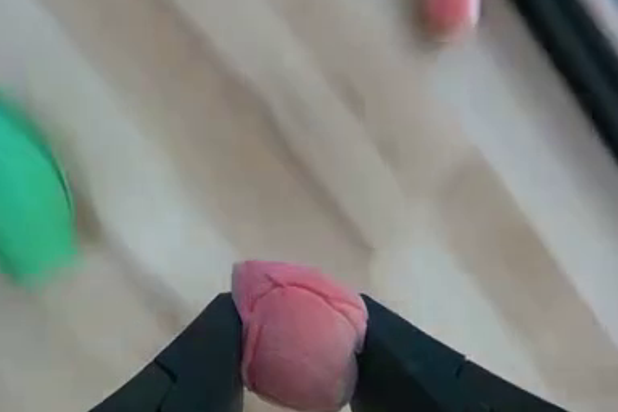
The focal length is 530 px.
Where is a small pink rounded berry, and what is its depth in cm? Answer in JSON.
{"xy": [296, 333], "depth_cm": 9.2}
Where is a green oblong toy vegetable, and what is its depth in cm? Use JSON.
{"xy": [10, 182], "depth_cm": 23.5}
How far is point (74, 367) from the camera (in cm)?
29.3
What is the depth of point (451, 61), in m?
0.27
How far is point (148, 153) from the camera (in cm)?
27.2
